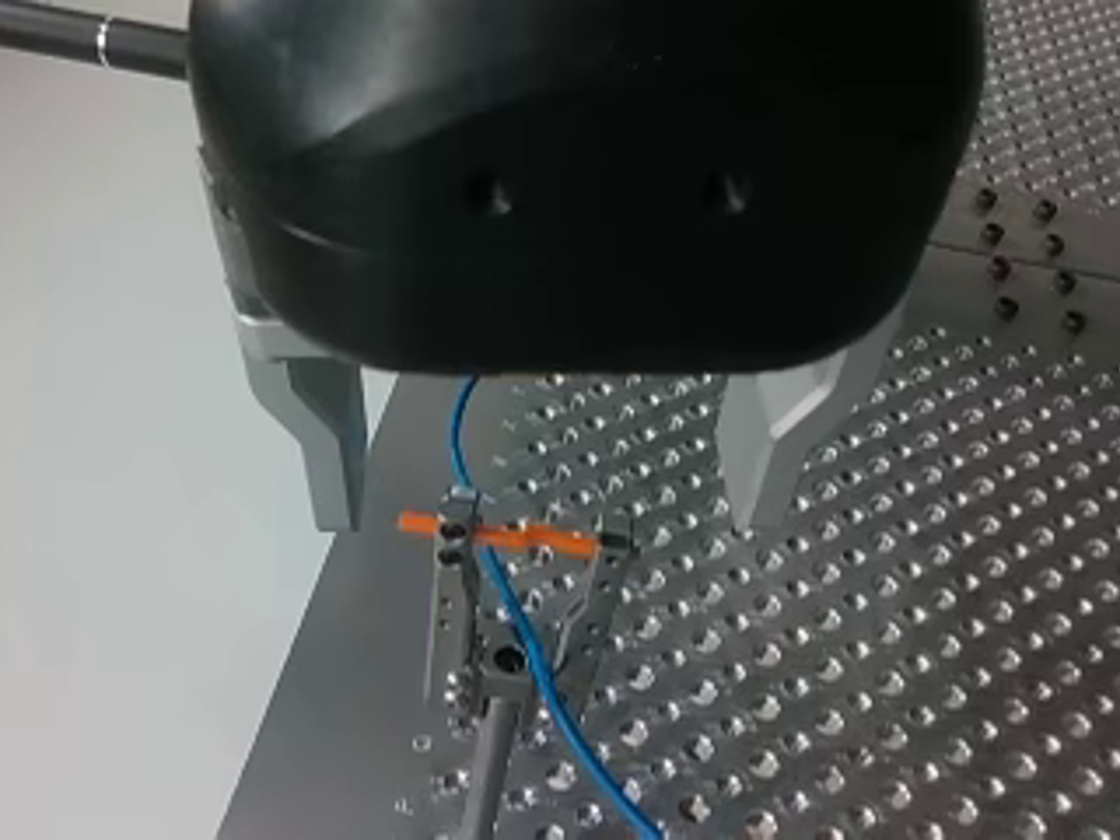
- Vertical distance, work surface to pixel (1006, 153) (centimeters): 0
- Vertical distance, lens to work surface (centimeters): 30
